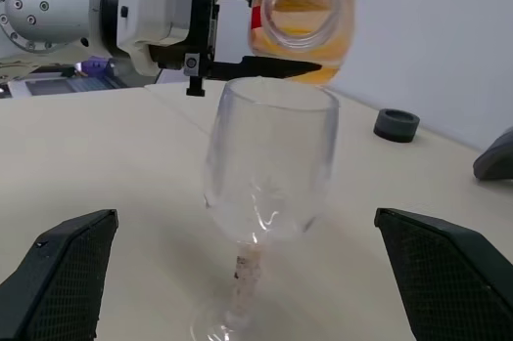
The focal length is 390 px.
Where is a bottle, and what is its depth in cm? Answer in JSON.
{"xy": [303, 7], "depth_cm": 20.4}
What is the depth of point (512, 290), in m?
0.062
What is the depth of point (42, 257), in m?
0.071
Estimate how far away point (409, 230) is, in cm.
8.8
